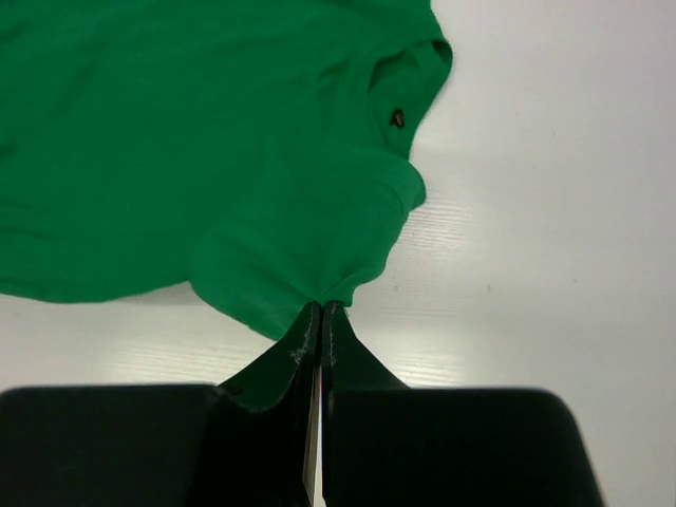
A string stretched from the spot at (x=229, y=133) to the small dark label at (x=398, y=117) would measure 15.9 centimetres.
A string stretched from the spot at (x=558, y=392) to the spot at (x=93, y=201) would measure 48.6 centimetres.
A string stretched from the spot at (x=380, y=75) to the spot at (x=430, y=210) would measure 13.7 centimetres.
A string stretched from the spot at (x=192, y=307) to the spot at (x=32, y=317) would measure 16.1 centimetres.
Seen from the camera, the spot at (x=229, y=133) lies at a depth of 39.4 centimetres.
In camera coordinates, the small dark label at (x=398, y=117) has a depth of 38.5 centimetres.
